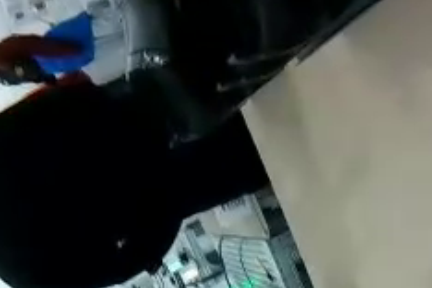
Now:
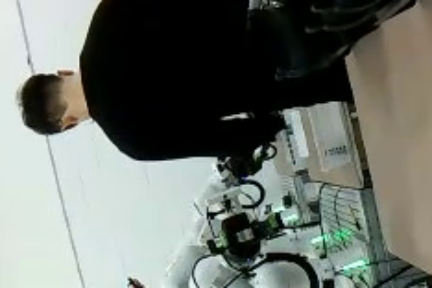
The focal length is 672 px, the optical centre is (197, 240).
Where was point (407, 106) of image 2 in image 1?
[335, 153]
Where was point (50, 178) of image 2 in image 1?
out of view
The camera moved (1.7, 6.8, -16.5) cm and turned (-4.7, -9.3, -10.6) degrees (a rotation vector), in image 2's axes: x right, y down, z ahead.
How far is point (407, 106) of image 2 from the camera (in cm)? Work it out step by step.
Match in image 1: (335, 153)
Lens distortion: too large to triangulate
Depth ≈ 93.4 cm
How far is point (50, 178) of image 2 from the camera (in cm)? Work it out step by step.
Match in image 1: out of view, so can't triangulate
Depth ≈ 482.1 cm
